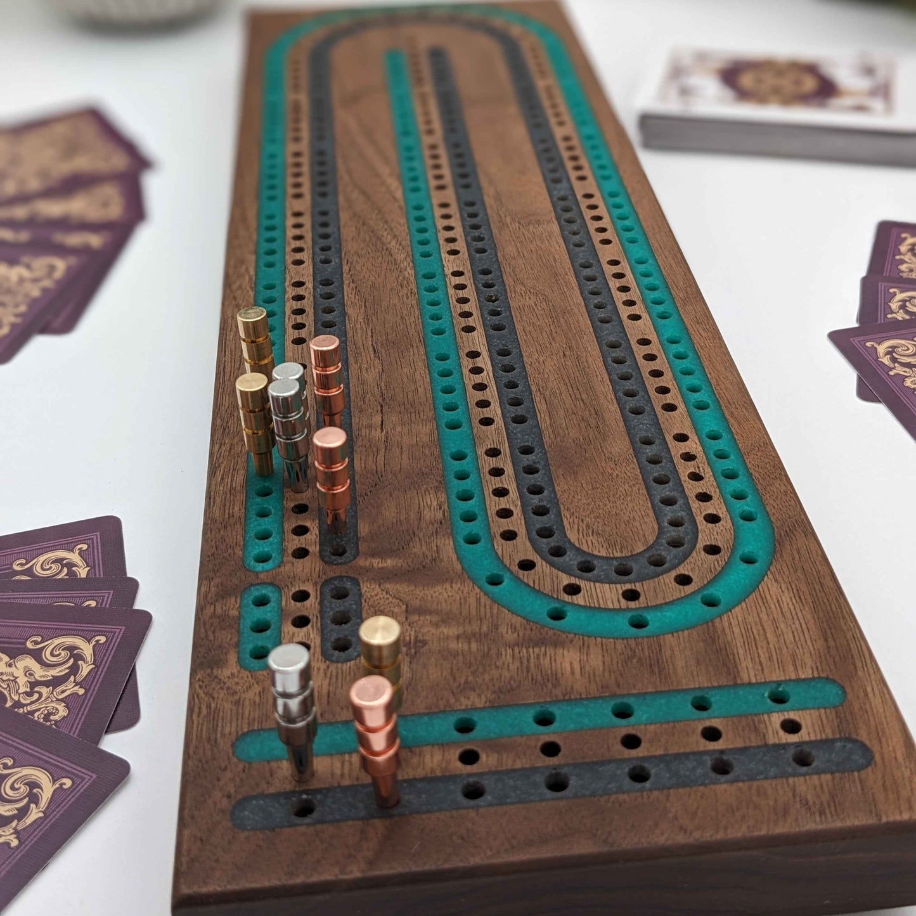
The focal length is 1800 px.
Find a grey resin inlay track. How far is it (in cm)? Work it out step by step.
Location: (557, 784)
Opposite edges: (232, 816), (868, 752)
Size in pixels = sqrt((868 - 232)**2 + (816 - 752)**2) = 639 px
Real size ~ 10.6 cm
Depth = focal length * real size / size in pixels = 1800 * 10.6 / 639 = 29.9 cm
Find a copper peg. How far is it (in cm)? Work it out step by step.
Location: (378, 736)
Opposite edges: (368, 675), (387, 807)
Size in pixels = sqrt((387 - 368)**2 + (807 - 675)**2) = 133 px
Real size ~ 2.1 cm
Depth = focal length * real size / size in pixels = 1800 * 2.1 / 133 = 28.4 cm
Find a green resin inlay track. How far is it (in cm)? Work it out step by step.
Location: (442, 345)
Opposite edges: (319, 19), (699, 619)
Size in pixels = sqrt((699 - 319)**2 + (619 - 19)**2) = 710 px
Real size ~ 14.8 cm
Depth = focal length * real size / size in pixels = 1800 * 14.8 / 710 = 37.5 cm
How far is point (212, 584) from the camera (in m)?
0.332
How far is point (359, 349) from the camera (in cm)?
39.3
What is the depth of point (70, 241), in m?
0.482
